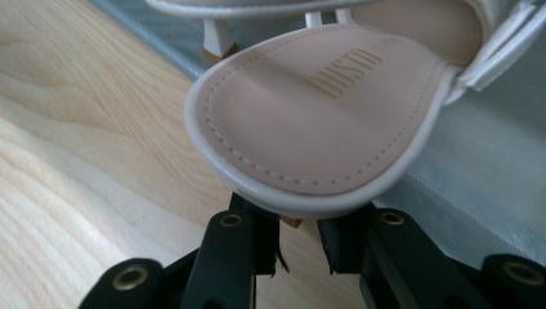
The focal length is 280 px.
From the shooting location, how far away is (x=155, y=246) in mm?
132

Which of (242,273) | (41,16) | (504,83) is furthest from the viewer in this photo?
(41,16)

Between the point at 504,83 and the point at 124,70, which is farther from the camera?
the point at 124,70

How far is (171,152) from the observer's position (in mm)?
149

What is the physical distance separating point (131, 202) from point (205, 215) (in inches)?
1.53

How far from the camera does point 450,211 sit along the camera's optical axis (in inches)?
5.02

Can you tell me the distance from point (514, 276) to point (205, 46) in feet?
0.52

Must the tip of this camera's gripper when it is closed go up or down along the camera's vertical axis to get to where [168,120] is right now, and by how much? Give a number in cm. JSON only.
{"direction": "up", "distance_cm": 2.6}

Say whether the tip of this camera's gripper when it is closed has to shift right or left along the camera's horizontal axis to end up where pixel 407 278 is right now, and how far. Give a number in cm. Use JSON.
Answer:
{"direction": "right", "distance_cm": 1.7}

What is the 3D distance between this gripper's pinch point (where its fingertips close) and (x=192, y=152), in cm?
6.3

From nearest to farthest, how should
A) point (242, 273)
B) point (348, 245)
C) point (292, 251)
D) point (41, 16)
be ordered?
point (242, 273) → point (348, 245) → point (292, 251) → point (41, 16)

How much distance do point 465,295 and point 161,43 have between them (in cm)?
18.3

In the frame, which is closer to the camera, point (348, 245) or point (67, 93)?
point (348, 245)

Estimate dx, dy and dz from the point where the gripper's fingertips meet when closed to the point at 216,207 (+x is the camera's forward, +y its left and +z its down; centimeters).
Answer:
(2.5, 3.6, 2.0)

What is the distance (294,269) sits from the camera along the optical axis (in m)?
0.12

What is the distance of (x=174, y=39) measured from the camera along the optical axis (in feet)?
0.56

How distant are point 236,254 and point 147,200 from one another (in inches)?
3.80

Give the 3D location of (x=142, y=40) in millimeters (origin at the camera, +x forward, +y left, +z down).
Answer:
(176, 82, -72)

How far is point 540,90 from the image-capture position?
148 mm

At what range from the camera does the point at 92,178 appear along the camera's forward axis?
0.15 m

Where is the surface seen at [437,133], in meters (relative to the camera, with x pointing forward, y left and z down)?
(0.142, -0.084, -0.011)

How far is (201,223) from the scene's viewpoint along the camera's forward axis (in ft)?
0.44

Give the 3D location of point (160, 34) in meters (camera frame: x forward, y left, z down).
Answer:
(0.172, 0.069, -0.074)

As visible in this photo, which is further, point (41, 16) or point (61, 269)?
point (41, 16)

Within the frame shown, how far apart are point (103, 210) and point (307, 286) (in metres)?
0.11

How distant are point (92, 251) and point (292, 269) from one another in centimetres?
9.6

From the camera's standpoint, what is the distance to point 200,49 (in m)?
0.17
